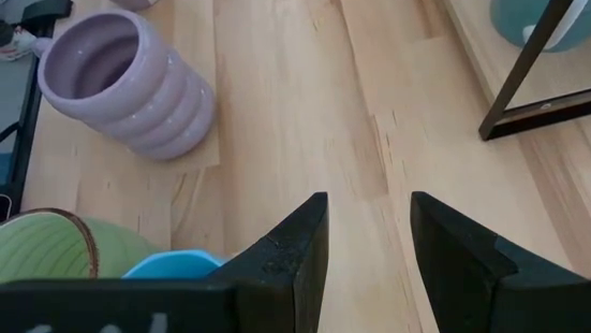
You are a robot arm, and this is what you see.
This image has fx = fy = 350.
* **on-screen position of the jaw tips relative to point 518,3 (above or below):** below
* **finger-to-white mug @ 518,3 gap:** 205 millimetres
